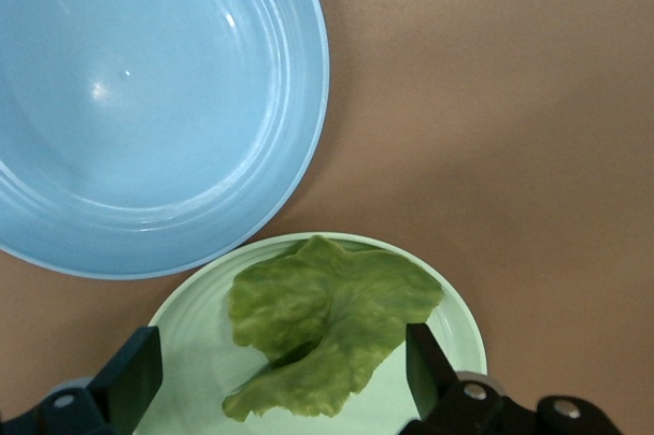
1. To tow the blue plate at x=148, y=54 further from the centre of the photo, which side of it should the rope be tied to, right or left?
left
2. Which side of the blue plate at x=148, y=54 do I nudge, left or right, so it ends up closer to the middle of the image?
left
